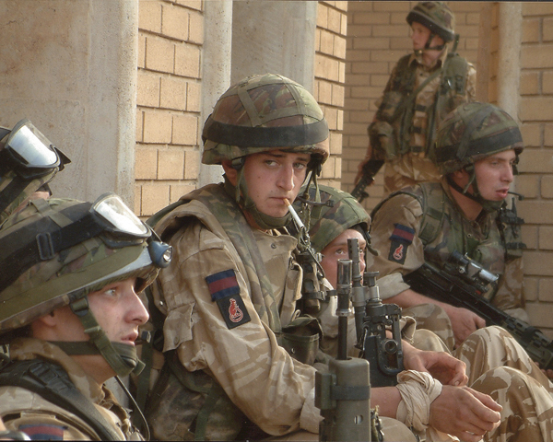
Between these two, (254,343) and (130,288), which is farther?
(254,343)

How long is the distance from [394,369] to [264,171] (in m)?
0.84

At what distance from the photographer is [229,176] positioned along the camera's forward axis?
9.86ft

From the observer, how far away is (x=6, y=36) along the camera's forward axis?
3.16 metres

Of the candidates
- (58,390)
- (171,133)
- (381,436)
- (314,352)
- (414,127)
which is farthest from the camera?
(414,127)

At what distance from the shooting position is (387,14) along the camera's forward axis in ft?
34.7

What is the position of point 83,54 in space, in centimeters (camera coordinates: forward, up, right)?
(316, 64, -74)

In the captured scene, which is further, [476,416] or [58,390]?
[476,416]

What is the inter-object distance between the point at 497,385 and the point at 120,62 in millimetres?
2012

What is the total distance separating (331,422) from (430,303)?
2.27m

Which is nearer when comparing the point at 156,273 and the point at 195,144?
the point at 156,273

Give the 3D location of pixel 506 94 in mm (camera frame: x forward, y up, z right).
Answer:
(5742, 882, 1600)

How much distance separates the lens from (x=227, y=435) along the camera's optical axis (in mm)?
2689

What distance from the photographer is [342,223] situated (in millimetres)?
3715

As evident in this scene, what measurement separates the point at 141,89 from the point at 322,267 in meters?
1.08

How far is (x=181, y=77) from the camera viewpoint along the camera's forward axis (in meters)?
3.82

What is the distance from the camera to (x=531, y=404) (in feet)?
11.0

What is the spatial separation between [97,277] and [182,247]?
0.75 metres

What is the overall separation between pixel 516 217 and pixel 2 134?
3.59 m

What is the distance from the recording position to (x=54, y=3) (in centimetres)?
315

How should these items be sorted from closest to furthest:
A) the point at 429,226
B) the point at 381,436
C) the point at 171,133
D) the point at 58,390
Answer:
the point at 58,390
the point at 381,436
the point at 171,133
the point at 429,226

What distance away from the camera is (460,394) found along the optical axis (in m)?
2.66

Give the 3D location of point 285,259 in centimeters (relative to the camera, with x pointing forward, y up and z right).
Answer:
(295, -14, 3)
